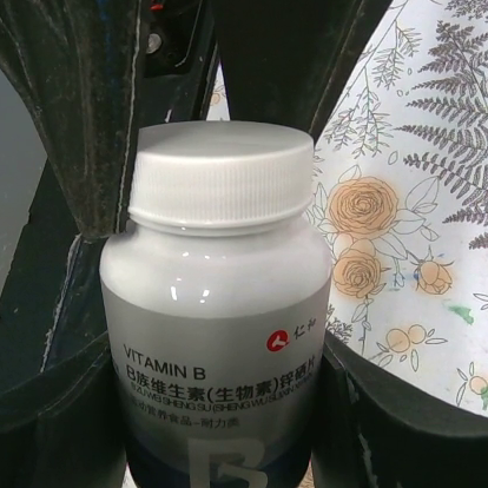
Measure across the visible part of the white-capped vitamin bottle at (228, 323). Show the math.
True span ~ 4.5 cm
Edges: (109, 323), (324, 323)
Span in the image = 324 - 109 = 215 px
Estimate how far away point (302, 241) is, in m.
0.090
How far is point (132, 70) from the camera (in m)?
0.067
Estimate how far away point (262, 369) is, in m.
0.089
